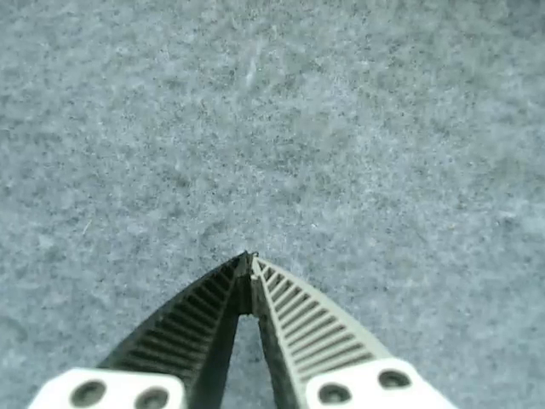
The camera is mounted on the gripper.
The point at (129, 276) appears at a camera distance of 13.9 cm.
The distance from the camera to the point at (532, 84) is 14.3 cm.
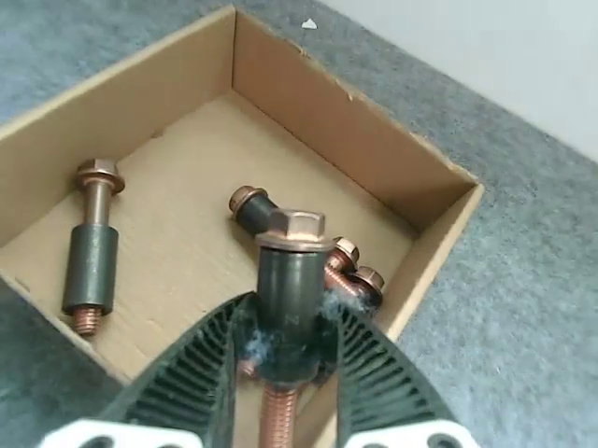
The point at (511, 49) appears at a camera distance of 27.4 cm.
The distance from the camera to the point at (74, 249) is 16.7 cm.
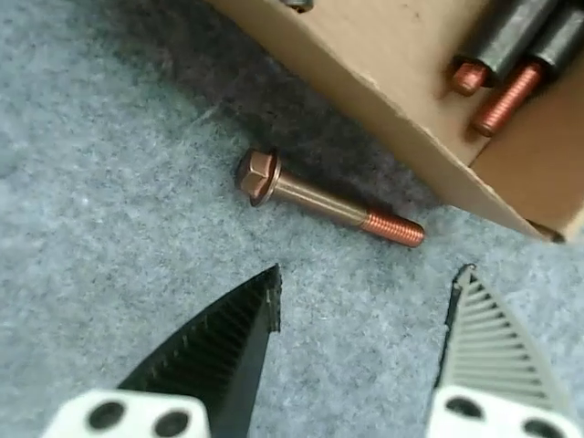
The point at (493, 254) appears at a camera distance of 18.5 cm.
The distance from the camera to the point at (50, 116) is 12.7 cm.
